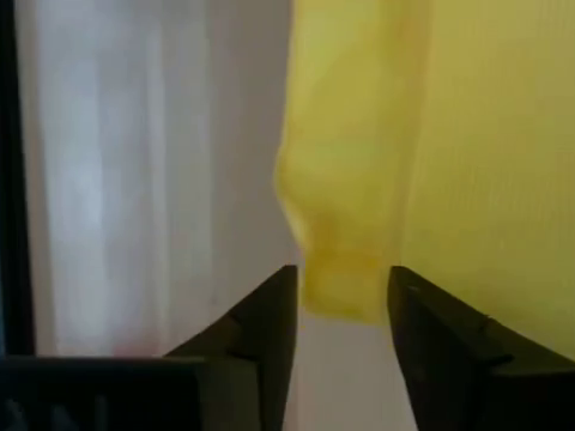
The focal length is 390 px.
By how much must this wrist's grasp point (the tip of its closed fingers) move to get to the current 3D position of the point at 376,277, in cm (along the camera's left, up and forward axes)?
(-1.6, -0.2, 2.8)

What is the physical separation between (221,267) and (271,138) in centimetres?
6.9

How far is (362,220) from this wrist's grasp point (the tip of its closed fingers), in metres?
0.035

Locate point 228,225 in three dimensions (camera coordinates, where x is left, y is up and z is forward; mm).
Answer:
(28, -5, 189)

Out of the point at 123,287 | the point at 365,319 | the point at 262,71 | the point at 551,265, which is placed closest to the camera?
the point at 551,265

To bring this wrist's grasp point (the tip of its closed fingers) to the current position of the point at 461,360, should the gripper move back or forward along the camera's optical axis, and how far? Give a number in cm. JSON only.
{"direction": "back", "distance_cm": 4.6}

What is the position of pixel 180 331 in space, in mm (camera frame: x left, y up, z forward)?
(58, -63, 214)

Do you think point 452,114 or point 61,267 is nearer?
point 452,114

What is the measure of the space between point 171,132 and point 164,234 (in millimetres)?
55

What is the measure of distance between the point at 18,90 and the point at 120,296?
0.181 m

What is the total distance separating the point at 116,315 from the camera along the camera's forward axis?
9.68 inches

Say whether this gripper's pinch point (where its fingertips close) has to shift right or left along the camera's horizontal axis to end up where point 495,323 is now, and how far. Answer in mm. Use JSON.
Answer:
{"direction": "right", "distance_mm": 22}

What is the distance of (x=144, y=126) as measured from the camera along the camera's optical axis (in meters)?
0.220

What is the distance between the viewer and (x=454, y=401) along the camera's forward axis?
65mm

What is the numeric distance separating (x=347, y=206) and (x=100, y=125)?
18.0 centimetres

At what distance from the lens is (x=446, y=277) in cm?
12.8

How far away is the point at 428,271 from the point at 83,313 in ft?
0.775

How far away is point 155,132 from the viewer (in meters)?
0.215

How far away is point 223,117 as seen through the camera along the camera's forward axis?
0.613 feet

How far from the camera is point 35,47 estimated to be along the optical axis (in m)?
0.281

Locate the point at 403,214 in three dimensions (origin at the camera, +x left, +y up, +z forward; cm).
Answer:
(-4.0, 0.0, 13.3)

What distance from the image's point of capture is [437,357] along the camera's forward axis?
0.071m

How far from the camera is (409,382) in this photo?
86mm

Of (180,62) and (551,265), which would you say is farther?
(180,62)

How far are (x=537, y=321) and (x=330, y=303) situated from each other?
6.8 cm

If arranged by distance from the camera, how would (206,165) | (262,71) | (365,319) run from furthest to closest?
(206,165), (262,71), (365,319)

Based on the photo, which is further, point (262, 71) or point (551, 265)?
point (262, 71)
